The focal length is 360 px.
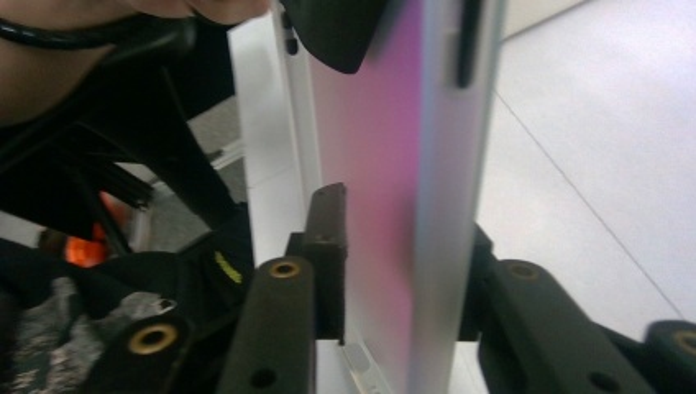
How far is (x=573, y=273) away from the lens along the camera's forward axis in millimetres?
175

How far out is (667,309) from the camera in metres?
0.155

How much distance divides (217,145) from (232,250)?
1.252 meters

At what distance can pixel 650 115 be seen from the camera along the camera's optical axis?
19.8 centimetres

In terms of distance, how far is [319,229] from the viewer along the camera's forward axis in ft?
0.268

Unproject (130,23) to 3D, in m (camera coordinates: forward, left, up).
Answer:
(0.261, 0.160, 0.127)

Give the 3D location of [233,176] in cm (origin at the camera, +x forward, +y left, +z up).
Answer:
(136.5, 43.4, 7.7)

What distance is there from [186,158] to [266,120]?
0.527 ft

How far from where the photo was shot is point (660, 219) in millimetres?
172

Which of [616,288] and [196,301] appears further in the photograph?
[196,301]

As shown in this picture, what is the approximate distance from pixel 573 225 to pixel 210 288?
11.66 inches

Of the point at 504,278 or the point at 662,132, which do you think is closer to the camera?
the point at 504,278

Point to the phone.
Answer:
[394,189]

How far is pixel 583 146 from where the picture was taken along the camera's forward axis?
204 millimetres

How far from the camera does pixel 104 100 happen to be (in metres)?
0.319

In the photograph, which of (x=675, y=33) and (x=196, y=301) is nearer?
(x=675, y=33)

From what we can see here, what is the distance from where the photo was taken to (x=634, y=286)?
163mm

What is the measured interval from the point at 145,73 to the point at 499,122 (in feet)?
0.956
